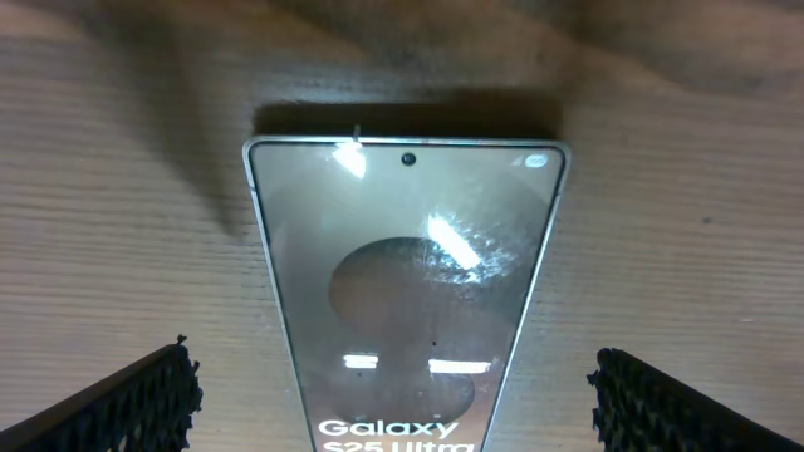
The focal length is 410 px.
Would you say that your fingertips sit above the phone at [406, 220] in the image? No.
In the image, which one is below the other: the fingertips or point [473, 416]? Point [473, 416] appears below the fingertips in the image.
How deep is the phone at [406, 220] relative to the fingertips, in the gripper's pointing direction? Roughly 26 mm ahead of the tips.
